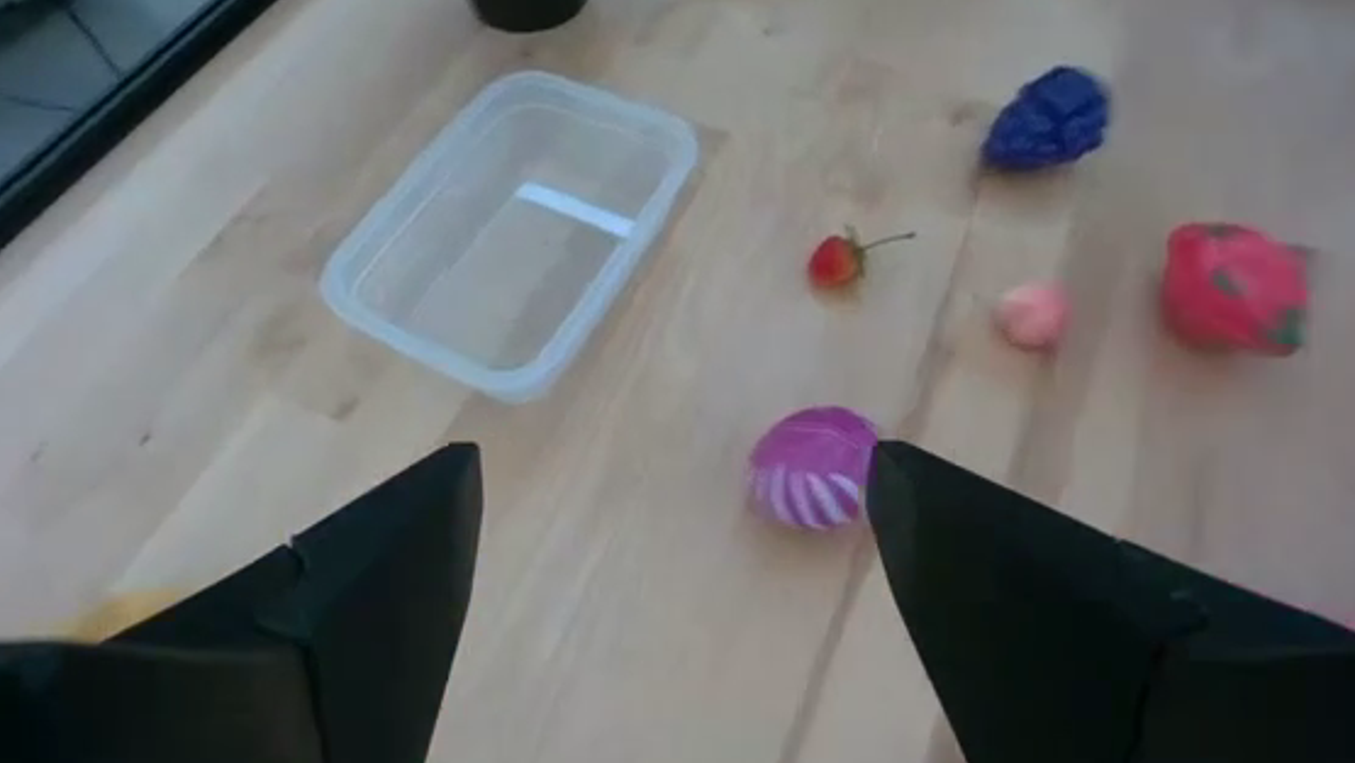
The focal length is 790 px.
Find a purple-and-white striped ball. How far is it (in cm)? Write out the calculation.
Pixel: (807, 476)
Edges: (798, 524), (822, 407)
Size in the image = √((822 − 798)² + (524 − 407)²) = 119 px
Physical size ≈ 4.8 cm
Distance = focal length × physical size / size in the image = 790 × 4.8 / 119 = 31.9 cm
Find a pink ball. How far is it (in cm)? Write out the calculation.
Pixel: (1034, 305)
Edges: (1032, 283), (1032, 349)
Size in the image = 349 − 283 = 66 px
Physical size ≈ 3.0 cm
Distance = focal length × physical size / size in the image = 790 × 3.0 / 66 = 35.9 cm
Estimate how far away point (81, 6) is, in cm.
206.4
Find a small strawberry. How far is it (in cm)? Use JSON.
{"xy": [839, 254], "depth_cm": 38.6}
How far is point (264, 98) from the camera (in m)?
0.506
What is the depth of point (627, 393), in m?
0.373
